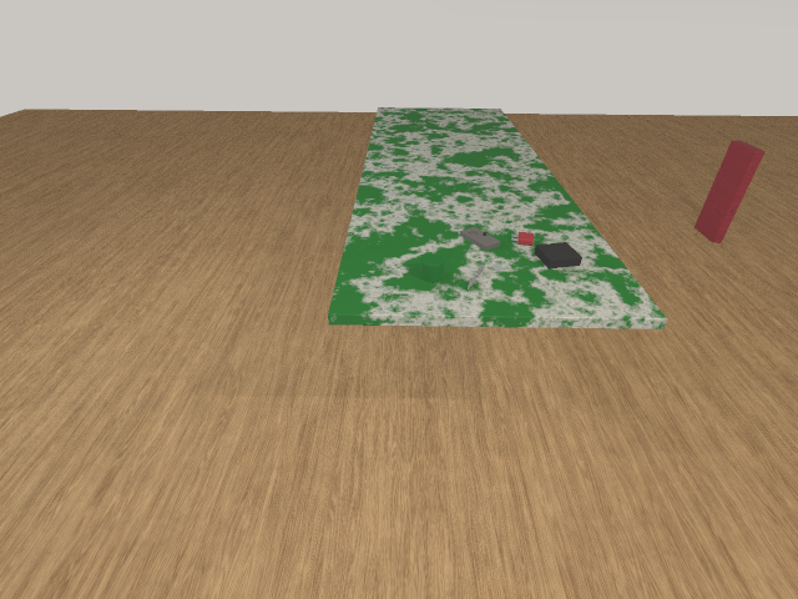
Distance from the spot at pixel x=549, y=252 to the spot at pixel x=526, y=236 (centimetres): 10
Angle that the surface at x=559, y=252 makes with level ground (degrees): 1
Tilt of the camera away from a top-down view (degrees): 55
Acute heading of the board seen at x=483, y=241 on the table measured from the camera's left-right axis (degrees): 57
